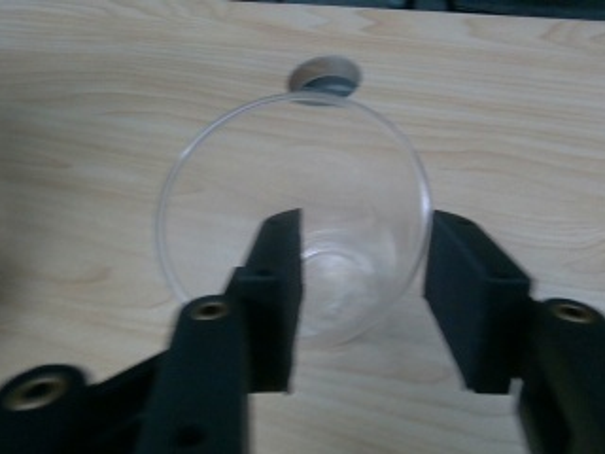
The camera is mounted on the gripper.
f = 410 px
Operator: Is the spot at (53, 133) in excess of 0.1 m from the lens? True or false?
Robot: true
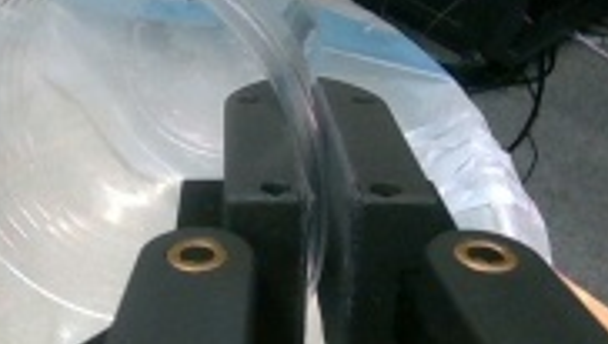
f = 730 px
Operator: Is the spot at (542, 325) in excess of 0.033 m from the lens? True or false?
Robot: true
